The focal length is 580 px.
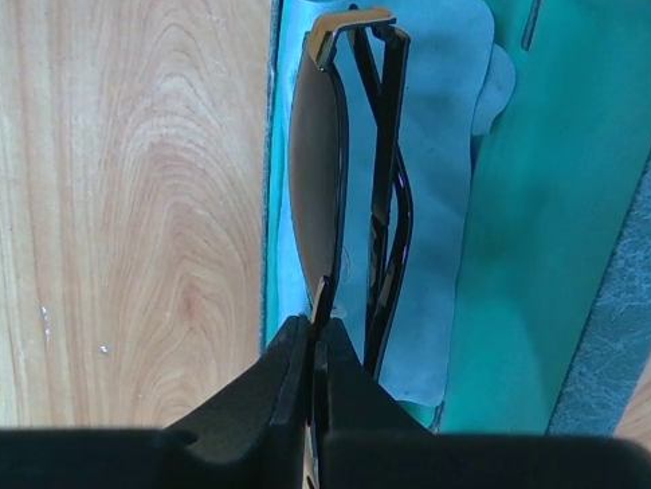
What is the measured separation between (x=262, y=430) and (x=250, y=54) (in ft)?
0.404

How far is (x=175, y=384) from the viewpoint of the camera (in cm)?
22.7

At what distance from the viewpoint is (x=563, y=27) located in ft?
0.426

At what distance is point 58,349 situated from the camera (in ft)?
0.725

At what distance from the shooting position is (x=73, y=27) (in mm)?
167

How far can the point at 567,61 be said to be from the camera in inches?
4.99

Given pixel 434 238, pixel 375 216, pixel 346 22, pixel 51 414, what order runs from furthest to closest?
pixel 51 414 → pixel 434 238 → pixel 375 216 → pixel 346 22

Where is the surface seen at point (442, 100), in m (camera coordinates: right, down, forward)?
(0.032, -0.039, 0.156)

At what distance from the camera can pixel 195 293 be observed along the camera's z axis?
20.7cm

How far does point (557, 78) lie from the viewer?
0.131 m

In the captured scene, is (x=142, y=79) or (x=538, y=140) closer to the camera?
(x=538, y=140)

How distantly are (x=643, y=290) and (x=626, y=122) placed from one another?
0.031 m

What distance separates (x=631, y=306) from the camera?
0.106 meters

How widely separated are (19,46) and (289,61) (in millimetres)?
82

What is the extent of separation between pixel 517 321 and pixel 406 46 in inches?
2.87

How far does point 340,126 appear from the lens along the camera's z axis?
0.408 feet

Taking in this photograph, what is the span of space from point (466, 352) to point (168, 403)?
0.406 ft

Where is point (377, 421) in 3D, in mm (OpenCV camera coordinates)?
(7, 25, 80)

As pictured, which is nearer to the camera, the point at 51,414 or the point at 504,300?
the point at 504,300

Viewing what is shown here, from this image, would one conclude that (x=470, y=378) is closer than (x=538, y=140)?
No

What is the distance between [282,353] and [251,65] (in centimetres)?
9.5

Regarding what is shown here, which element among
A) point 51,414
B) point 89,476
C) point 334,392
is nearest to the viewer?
point 89,476

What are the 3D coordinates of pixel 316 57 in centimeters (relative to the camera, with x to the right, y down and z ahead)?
(-0.2, -3.9, 12.0)
